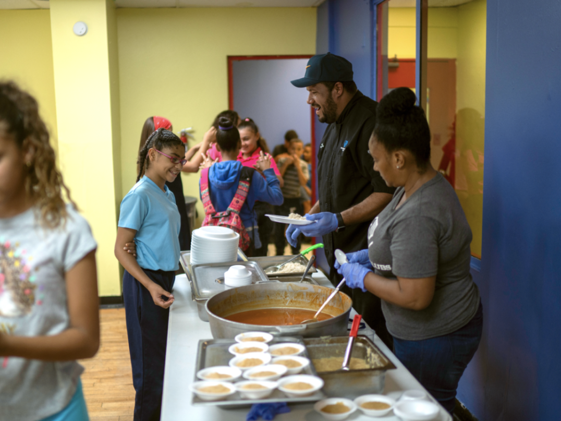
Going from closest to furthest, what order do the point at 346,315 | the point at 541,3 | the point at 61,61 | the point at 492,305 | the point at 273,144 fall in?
the point at 346,315
the point at 541,3
the point at 492,305
the point at 61,61
the point at 273,144

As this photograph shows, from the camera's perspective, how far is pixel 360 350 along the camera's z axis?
127cm

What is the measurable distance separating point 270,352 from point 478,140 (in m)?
1.78

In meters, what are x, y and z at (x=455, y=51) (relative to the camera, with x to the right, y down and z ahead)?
(1.02, -0.92, 2.94)

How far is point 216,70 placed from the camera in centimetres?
494

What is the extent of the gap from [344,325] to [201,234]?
947 millimetres

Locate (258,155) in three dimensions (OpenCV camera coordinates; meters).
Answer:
(-0.16, -0.40, 3.69)

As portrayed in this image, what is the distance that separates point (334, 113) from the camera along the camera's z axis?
7.41 feet

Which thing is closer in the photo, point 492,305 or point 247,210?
point 492,305

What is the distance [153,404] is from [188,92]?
3523 millimetres

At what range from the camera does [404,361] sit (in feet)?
4.78

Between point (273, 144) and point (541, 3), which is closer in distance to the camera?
point (541, 3)

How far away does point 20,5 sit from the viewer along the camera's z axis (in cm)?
458

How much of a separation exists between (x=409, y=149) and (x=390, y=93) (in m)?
0.16

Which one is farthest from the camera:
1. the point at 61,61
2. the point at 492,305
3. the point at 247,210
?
the point at 61,61

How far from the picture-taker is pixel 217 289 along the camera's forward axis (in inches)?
70.9

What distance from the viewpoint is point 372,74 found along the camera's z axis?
143 inches

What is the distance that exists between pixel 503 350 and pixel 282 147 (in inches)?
185

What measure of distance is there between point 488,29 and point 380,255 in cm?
130

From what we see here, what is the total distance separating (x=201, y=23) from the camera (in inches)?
191

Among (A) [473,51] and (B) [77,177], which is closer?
(A) [473,51]

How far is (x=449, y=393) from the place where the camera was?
1456 mm

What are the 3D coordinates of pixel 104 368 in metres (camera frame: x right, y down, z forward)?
(-1.13, 1.01, 3.26)
